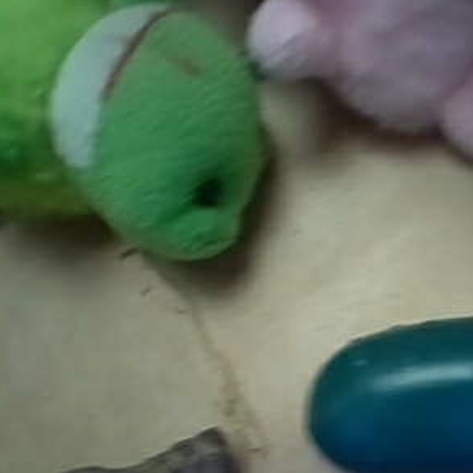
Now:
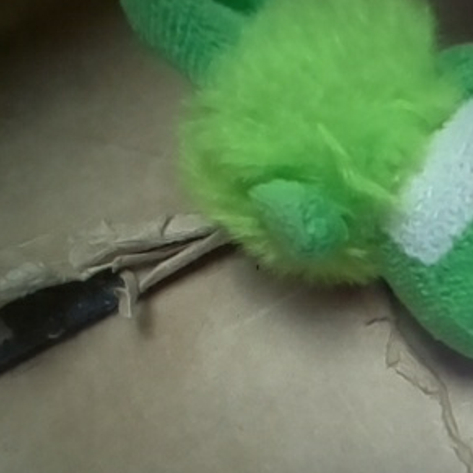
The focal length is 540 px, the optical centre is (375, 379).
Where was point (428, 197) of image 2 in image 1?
[63, 104]
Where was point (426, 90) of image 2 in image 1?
[59, 14]
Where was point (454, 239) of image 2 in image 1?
[91, 137]
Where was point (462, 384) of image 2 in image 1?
[211, 298]
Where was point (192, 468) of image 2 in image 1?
out of view
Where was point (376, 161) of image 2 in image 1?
[12, 83]
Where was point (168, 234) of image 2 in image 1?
out of view
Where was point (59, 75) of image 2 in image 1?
out of view
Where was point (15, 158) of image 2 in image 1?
out of view
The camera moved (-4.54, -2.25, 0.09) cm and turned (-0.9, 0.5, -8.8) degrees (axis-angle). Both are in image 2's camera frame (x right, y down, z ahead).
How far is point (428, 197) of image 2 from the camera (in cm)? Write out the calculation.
In image 1: (63, 104)
Lens distortion: too large to triangulate
Estimated depth ≈ 7.1 cm
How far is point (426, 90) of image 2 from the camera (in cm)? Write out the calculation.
In image 1: (59, 14)
Lens distortion: too large to triangulate
Estimated depth ≈ 7.2 cm
